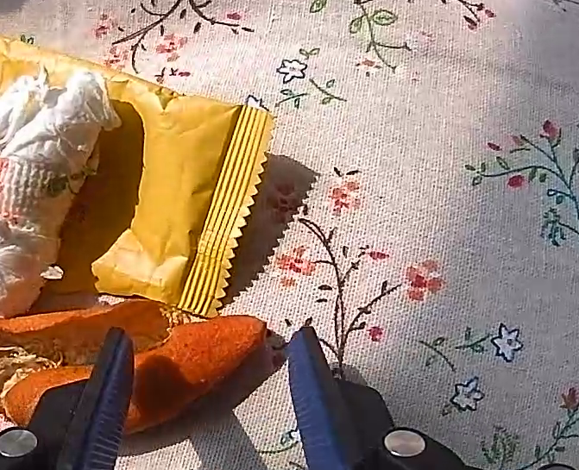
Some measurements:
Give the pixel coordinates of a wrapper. [179, 166]
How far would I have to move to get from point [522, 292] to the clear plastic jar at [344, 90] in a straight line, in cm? This image doesn't seem to have a clear plastic jar in it.
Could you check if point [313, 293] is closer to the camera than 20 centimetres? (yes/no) yes
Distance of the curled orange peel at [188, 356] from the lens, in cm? 12.9 centimetres
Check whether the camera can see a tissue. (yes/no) yes
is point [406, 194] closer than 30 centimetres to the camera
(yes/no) yes
